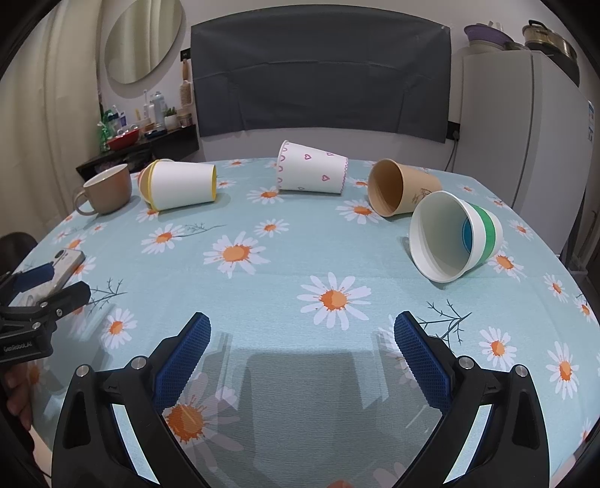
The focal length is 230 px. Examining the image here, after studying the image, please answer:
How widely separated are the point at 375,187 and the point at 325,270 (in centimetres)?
15.6

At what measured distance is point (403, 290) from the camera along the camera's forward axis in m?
0.172

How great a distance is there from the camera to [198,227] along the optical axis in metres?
0.256

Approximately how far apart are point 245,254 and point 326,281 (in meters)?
0.081

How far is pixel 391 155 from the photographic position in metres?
0.916

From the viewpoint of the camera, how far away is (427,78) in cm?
66.8

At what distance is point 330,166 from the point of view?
285 millimetres

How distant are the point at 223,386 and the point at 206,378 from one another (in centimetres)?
1.2

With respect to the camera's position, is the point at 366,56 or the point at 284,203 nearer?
the point at 284,203

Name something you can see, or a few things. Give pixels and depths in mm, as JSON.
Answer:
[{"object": "daisy-cloth worktop", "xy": [262, 300], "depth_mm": 169}, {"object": "green-banded cup", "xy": [453, 236], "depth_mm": 209}]

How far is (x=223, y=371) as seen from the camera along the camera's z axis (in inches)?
4.78

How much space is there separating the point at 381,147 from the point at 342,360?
0.991 m

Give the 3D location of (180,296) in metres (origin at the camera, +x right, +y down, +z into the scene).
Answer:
(-0.097, 0.038, 0.169)

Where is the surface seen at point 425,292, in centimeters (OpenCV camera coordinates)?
(10.4, 3.5, 16.9)

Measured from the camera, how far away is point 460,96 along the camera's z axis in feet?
2.212

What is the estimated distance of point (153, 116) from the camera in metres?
0.844

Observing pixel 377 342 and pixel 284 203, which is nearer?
pixel 377 342

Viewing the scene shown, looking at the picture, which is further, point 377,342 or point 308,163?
point 308,163
